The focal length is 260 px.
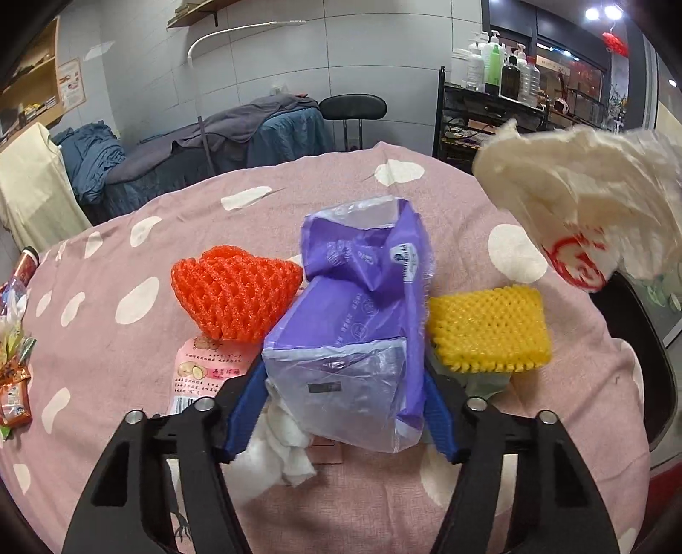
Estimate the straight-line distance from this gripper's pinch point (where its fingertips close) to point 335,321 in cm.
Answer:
3.6

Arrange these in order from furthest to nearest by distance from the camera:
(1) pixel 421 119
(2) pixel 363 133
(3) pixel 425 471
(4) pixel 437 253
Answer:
1. (2) pixel 363 133
2. (1) pixel 421 119
3. (4) pixel 437 253
4. (3) pixel 425 471

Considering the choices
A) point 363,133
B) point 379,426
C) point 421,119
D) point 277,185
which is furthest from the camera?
point 363,133

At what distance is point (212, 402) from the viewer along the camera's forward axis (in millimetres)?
73

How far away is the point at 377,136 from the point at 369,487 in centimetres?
139.3

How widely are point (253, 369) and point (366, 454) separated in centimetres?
8.8

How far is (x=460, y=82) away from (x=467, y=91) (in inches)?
6.71

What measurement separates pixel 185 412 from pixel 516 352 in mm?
147

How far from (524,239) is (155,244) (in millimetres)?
444

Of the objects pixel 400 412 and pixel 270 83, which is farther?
pixel 270 83

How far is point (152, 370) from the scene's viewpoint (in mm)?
160

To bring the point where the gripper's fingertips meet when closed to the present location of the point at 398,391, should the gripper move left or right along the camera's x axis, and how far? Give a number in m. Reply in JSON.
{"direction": "right", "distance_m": 0.020}

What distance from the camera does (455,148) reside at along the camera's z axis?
1.894 feet

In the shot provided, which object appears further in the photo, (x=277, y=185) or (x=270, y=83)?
(x=270, y=83)

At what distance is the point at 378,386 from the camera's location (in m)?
0.09

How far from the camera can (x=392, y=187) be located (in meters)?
0.27

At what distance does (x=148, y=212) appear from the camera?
36.4cm

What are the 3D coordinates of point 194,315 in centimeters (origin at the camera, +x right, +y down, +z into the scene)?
(-8.1, 1.6, 12.7)

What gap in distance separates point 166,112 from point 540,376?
93.16 inches

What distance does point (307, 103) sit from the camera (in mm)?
959

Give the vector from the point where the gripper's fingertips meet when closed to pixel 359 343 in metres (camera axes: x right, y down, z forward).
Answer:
(0.006, -0.015, -0.041)

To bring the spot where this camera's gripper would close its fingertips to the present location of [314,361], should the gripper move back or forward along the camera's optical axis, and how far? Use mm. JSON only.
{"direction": "back", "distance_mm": 42}

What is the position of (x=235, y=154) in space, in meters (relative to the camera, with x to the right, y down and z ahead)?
(-0.350, -0.433, 0.733)

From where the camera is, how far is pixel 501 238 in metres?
0.21

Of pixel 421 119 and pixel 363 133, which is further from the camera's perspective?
pixel 363 133

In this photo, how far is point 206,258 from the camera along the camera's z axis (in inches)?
5.66

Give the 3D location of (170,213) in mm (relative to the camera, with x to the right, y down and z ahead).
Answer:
(-267, -113, 333)
